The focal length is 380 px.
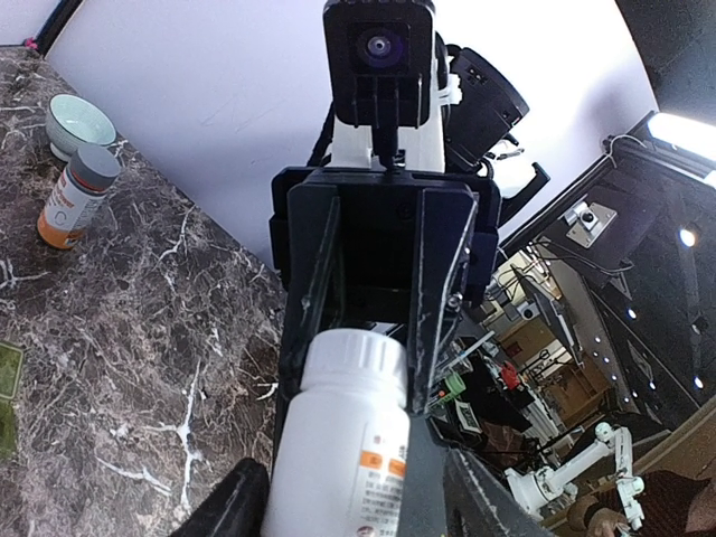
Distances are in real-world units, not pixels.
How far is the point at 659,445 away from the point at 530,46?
242.7cm

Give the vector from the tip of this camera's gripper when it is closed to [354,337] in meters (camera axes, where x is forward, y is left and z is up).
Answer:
(0.006, 0.001, 0.037)

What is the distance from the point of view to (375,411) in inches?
3.38

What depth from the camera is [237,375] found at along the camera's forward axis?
44.8cm

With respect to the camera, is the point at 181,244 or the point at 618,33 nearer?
the point at 181,244

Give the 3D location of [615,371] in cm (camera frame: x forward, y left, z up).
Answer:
(428.1, -367.7, -139.9)

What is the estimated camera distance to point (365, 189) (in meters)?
0.15

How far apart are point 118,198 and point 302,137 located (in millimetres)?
349

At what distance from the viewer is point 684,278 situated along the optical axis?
2.97 meters

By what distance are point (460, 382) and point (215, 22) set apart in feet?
2.91

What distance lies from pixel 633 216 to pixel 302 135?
70.9 centimetres

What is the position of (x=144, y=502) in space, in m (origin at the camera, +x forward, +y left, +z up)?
(0.239, 0.164, -0.187)

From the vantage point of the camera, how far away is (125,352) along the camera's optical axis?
32.9 cm

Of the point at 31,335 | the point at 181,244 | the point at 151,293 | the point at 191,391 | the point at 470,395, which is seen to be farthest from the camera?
the point at 470,395

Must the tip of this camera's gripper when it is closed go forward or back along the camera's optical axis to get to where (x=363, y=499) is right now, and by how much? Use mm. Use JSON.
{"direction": "back", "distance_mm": 20}

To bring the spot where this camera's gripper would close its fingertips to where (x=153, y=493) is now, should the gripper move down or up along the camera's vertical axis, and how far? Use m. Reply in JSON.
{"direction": "down", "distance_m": 0.130}

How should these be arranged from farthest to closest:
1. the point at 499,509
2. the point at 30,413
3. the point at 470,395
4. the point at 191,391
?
the point at 470,395 → the point at 191,391 → the point at 30,413 → the point at 499,509

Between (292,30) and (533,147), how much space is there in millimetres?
523

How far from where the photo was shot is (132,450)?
265 millimetres

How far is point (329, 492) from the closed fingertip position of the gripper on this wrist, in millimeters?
22

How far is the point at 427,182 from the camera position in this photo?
15.0cm

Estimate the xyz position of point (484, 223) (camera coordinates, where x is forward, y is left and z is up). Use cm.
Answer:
(16.1, -6.0, 2.1)

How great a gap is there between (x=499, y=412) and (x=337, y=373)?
151.20 inches

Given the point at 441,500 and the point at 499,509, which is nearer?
the point at 499,509

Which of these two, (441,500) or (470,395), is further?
(470,395)

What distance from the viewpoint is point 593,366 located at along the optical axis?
4.53 m

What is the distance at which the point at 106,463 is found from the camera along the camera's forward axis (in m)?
0.24
